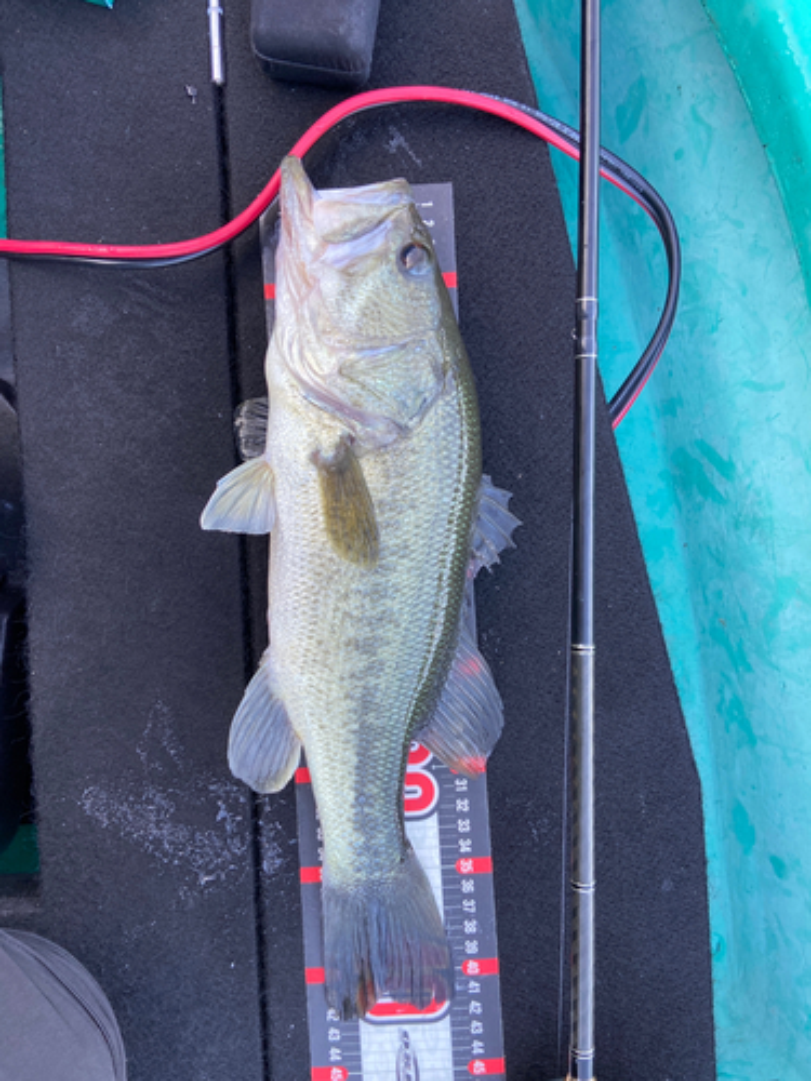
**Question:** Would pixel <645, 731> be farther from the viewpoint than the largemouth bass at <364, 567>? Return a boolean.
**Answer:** true

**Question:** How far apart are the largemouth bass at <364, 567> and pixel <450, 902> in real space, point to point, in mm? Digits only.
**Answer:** 222

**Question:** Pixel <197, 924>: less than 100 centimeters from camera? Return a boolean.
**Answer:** true

